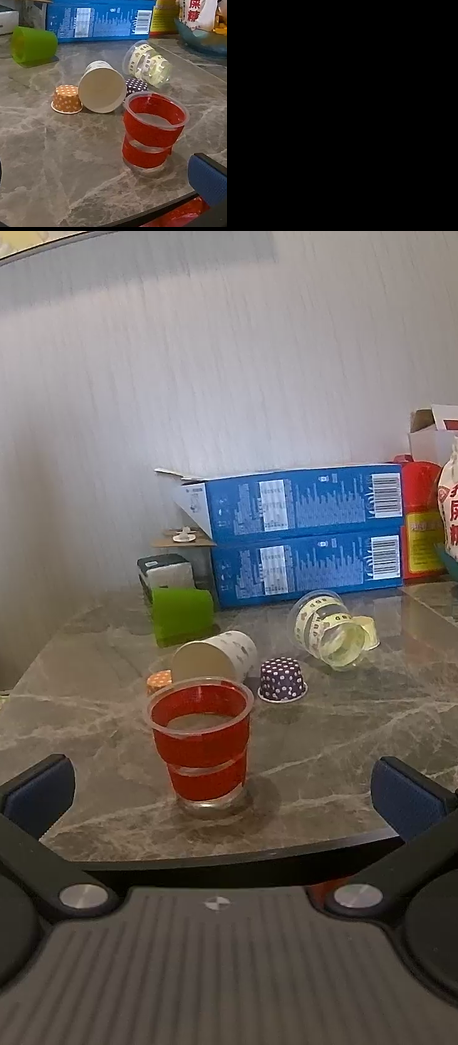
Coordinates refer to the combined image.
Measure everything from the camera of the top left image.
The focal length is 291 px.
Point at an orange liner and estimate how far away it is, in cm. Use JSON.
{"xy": [68, 99], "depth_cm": 42.9}
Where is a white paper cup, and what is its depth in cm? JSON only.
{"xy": [100, 86], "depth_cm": 43.0}
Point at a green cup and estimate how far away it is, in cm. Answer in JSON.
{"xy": [34, 47], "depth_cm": 57.7}
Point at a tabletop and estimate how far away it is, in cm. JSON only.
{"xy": [1, 125], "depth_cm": 39.1}
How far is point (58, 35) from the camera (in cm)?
71.4
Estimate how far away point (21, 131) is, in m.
0.384
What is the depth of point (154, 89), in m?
0.537
